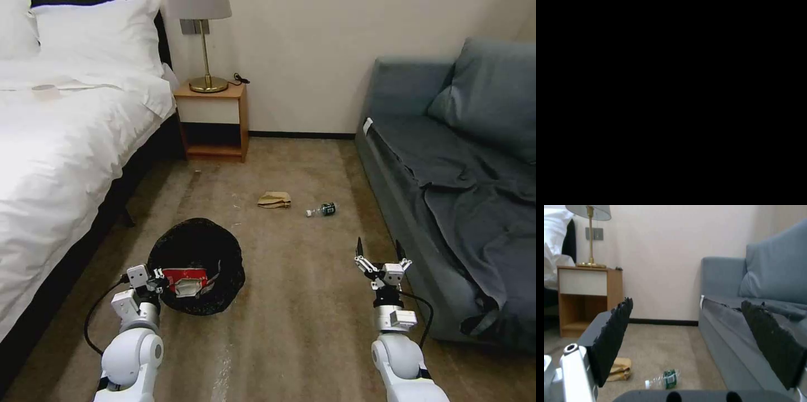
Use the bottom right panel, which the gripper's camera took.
the bottle at (x=664, y=378) range from camera ... 0.647 m
distance from camera to the spot at pixel (x=553, y=249) ... 1.107 m
measured depth of the spot at pixel (x=685, y=297) ... 1.471 m
closer one (the spot at pixel (x=677, y=214), the spot at pixel (x=665, y=356)) ... the spot at pixel (x=665, y=356)
camera range to the spot at pixel (x=560, y=277) ... 1.017 m
